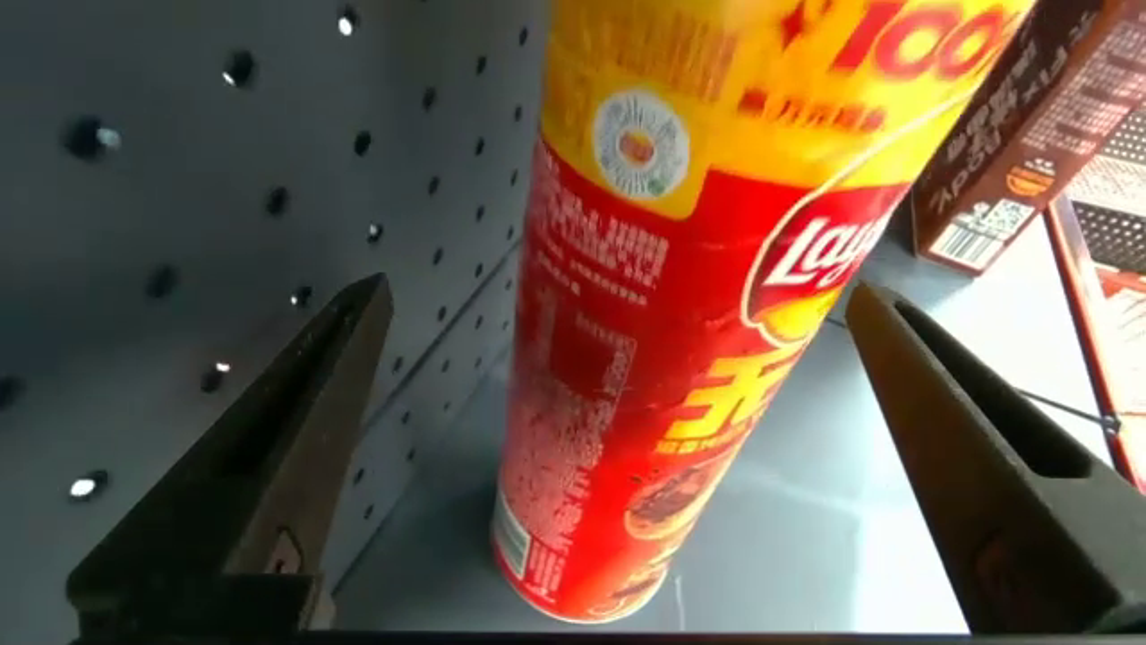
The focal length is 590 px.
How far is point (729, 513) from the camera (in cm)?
22.7
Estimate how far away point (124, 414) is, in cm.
9.1
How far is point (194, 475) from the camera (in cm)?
7.5
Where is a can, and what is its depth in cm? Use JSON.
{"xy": [749, 117], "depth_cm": 7.0}
